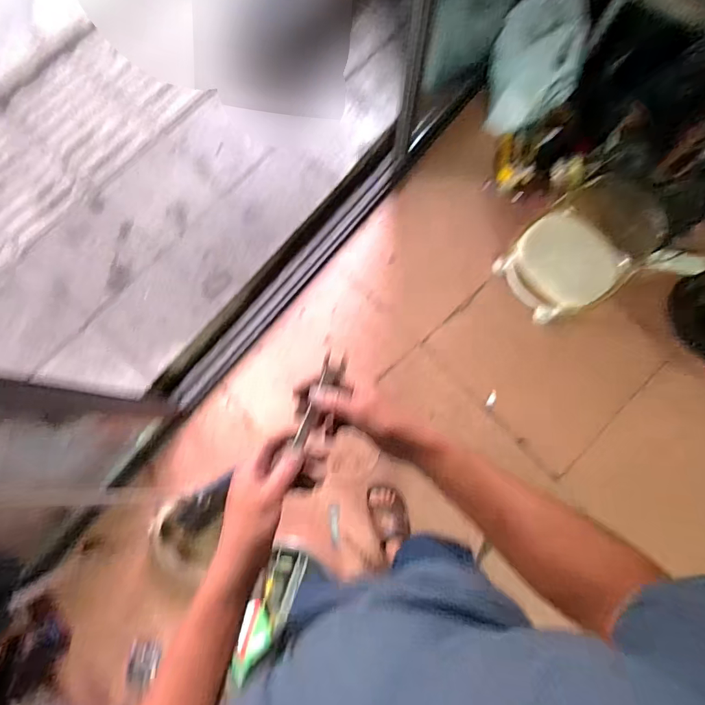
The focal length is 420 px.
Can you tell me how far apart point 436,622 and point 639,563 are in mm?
171

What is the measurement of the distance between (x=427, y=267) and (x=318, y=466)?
3.546 feet

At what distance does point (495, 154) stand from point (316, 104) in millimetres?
661

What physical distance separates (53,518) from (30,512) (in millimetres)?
60

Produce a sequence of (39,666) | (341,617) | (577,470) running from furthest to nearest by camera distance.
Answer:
1. (577,470)
2. (39,666)
3. (341,617)

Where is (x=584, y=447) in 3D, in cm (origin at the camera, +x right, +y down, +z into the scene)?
(75.9, 30.5, 142.9)

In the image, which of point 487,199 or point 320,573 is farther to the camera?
point 487,199

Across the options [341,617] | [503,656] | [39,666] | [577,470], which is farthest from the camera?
[577,470]

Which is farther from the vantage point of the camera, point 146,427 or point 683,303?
point 683,303

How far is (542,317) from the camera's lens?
1.344 m

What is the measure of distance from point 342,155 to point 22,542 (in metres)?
1.494

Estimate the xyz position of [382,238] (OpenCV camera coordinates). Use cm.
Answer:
(10.7, -40.7, 147.3)

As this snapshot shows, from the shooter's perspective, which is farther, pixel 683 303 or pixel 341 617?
pixel 683 303

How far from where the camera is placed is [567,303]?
1.268 m

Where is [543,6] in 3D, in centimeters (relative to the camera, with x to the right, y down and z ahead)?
(59.9, -108.4, 126.1)

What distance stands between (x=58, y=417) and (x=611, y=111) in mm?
1990

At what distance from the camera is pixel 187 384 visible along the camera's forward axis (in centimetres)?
136.1

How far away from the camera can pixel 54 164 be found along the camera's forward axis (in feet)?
4.119

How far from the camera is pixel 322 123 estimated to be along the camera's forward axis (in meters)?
1.451

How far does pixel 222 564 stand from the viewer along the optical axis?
0.404m

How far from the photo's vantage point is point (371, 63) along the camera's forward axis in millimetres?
1444

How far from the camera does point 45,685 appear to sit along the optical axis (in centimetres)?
116.4

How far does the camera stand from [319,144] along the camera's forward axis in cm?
142.9
